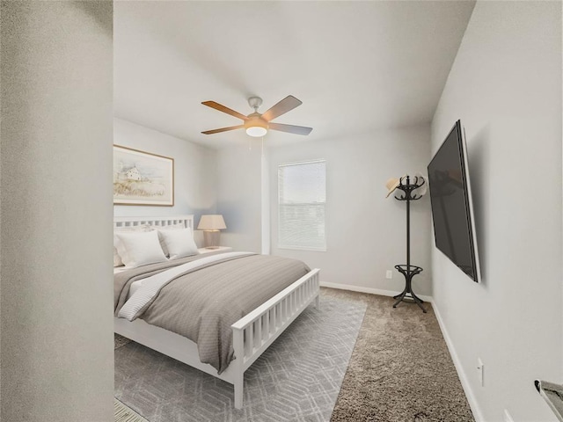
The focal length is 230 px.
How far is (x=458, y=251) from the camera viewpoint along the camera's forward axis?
1.52m

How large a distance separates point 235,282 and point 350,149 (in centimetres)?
284

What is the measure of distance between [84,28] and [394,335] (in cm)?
301

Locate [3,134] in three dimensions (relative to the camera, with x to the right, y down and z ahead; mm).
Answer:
(-624, -173, 527)

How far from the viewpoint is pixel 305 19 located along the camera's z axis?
1.52 metres

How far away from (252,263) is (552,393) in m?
2.30

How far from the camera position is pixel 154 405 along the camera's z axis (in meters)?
1.54

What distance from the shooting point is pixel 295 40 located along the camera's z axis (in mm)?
1706

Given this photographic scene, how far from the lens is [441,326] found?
98.8 inches

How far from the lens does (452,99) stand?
202 cm

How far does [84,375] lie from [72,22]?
39.2 inches

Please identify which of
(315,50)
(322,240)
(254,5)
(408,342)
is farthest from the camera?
(322,240)

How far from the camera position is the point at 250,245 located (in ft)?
14.7

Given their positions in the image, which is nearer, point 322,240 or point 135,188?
point 135,188

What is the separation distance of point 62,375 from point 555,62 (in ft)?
5.65

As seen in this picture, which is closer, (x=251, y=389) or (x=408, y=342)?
(x=251, y=389)

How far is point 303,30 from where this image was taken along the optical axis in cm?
161

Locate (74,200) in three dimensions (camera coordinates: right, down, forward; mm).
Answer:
(-575, -31, 650)

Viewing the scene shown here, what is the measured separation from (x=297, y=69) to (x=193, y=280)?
2025mm

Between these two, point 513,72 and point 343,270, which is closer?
point 513,72

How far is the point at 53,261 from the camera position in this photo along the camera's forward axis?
608 millimetres

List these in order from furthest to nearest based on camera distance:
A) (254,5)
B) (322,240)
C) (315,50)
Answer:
(322,240) → (315,50) → (254,5)

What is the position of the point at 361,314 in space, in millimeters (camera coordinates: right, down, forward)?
(991, 1273, 2887)
